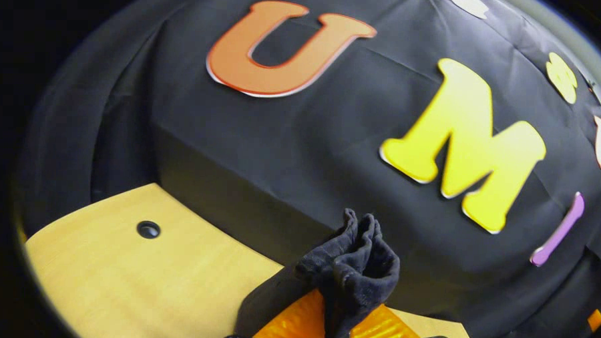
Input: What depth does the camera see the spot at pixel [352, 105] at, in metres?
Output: roughly 0.332 m
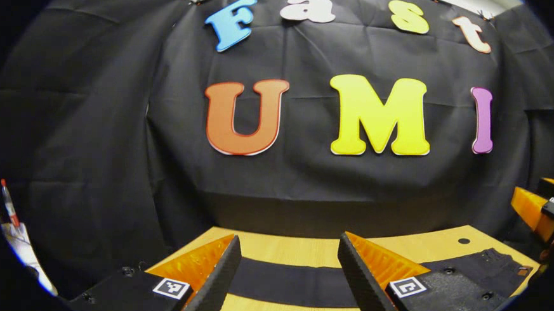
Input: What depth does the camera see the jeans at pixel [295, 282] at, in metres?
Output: roughly 0.387 m
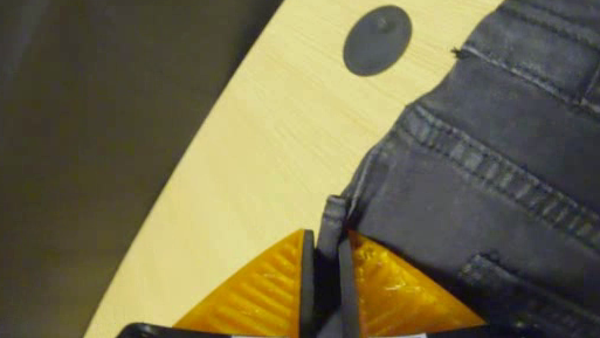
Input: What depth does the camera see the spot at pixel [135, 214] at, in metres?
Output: roughly 0.453 m
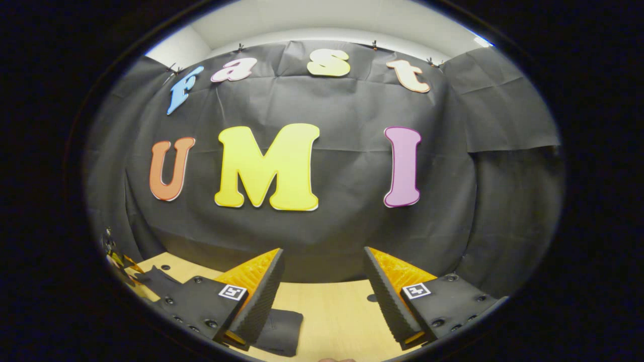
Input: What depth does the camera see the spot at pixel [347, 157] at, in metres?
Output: roughly 0.488 m
